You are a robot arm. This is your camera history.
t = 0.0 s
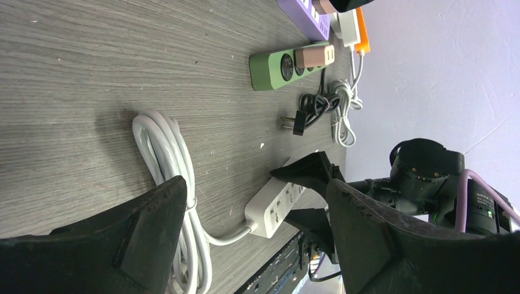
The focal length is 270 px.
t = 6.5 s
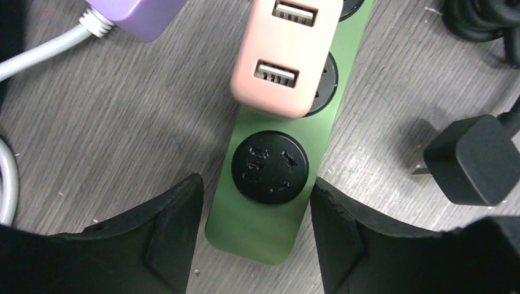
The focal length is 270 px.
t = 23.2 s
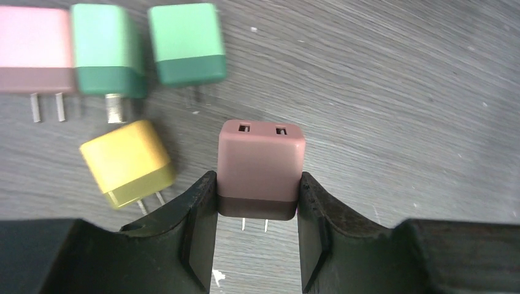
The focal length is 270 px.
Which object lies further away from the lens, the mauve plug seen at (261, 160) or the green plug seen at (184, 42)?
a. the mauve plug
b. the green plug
b. the green plug
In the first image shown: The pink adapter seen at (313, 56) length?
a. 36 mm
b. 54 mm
b. 54 mm
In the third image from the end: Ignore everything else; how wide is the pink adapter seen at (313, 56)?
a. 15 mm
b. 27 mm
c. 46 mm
b. 27 mm
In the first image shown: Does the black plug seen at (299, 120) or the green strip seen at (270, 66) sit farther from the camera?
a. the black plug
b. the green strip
a. the black plug
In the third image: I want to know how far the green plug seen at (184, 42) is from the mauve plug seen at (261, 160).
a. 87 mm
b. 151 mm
a. 87 mm
